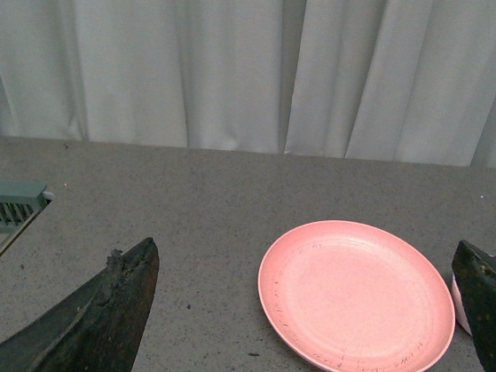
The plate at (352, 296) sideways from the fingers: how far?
right 90 mm

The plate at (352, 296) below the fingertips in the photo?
yes

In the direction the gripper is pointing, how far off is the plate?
approximately 224 mm

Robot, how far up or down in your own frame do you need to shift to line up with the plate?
down 263 mm

